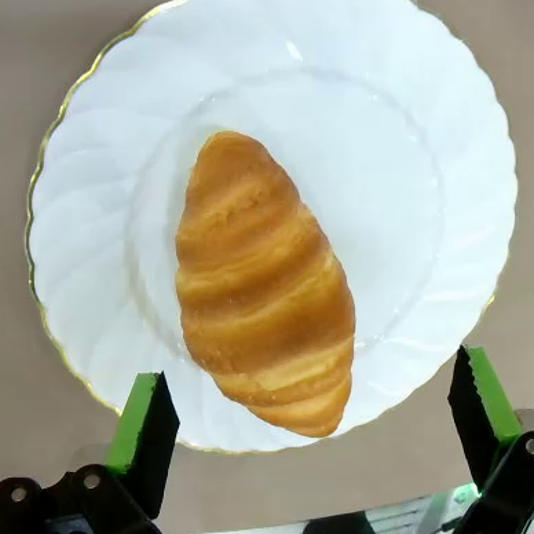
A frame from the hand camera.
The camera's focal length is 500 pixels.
Prompt: How much jaw opening does the golden-brown ridged croissant require in cm? Format: JSON
Response: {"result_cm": 6.6}

Prompt: Depth reading at the golden-brown ridged croissant in cm? Format: JSON
Response: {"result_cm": 17.8}

